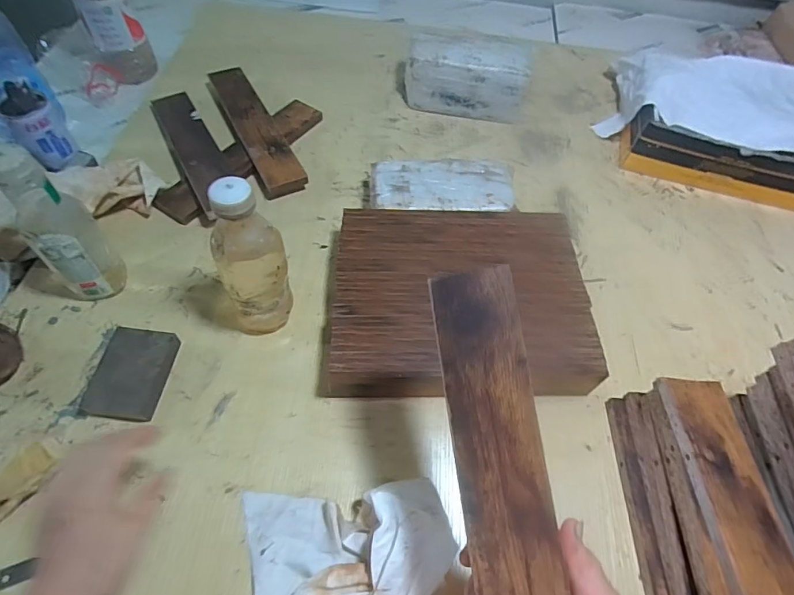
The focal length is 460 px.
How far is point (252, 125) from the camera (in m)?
0.726
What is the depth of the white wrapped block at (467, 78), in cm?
81.1
